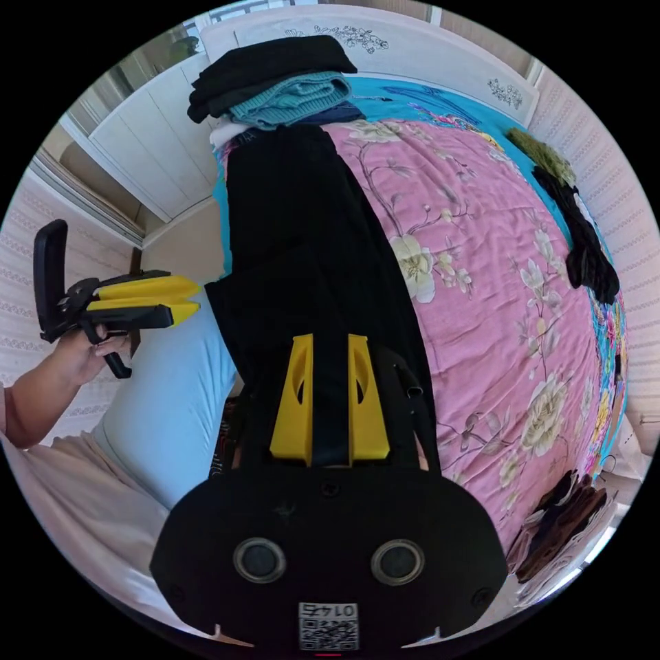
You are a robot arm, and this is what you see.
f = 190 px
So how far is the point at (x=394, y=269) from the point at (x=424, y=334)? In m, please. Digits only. 0.091
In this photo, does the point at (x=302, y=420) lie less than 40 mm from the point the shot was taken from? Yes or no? No
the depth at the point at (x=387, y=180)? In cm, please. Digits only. 25.1
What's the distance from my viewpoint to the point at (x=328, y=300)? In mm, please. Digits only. 215
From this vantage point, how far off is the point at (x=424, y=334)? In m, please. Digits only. 0.229
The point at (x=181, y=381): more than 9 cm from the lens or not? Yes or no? Yes
